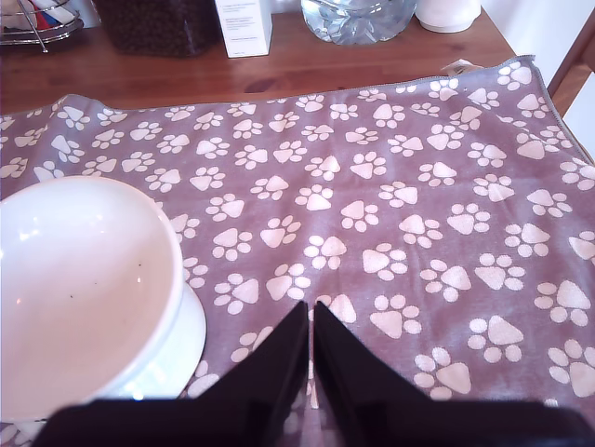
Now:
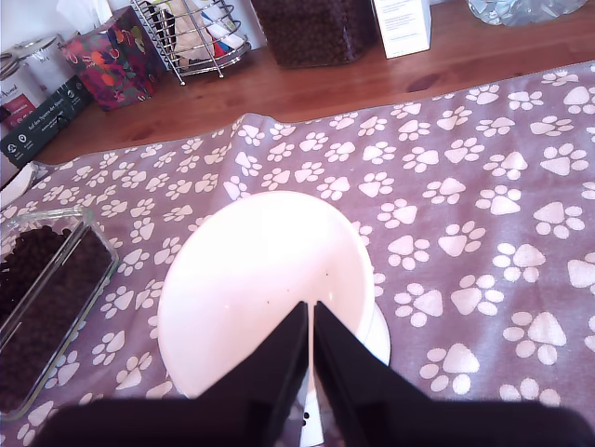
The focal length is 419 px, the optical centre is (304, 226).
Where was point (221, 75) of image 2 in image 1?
[45, 50]
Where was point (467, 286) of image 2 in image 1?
[280, 274]
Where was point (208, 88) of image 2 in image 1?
[28, 63]
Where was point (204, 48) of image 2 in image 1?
[23, 17]
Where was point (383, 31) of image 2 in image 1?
[224, 29]
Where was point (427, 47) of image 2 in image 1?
[266, 52]
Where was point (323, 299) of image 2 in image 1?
[133, 292]
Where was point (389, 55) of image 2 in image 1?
[230, 54]
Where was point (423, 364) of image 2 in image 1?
[235, 349]
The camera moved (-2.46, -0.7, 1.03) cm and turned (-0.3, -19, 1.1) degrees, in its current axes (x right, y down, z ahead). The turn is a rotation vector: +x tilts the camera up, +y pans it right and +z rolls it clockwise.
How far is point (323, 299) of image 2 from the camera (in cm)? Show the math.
Match in image 1: (133, 292)
Lens distortion: small
With the camera's turn undone = (133, 292) rotated by (0.3, 19, -1.1) degrees = (282, 287)
Parallax in x = 282 − 323 = -41 px
Pixels from centre = 282 − 304 = -22 px
Depth = (focal length × move right − pixels from centre × move ahead) ÷ parallax = (419 × (-2.46) − (-22) × 1.03) ÷ (-41) = (-1030.74 − (-22.66)) ÷ (-41) = -1008.08 ÷ (-41) = 24.6 cm
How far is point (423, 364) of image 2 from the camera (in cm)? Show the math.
Match in image 1: (235, 349)
Lens distortion: small
With the camera's turn undone = (235, 349) rotated by (0.3, 19, -1.1) degrees = (378, 347)
Parallax in x = 378 − 423 = -45 px
Pixels from centre = 378 − 304 = 74 px
Depth = (focal length × move right − pixels from centre × move ahead) ÷ parallax = (419 × (-2.46) − 74 × 1.03) ÷ (-45) = (-1030.74 − 76.22) ÷ (-45) = -1106.96 ÷ (-45) = 24.6 cm
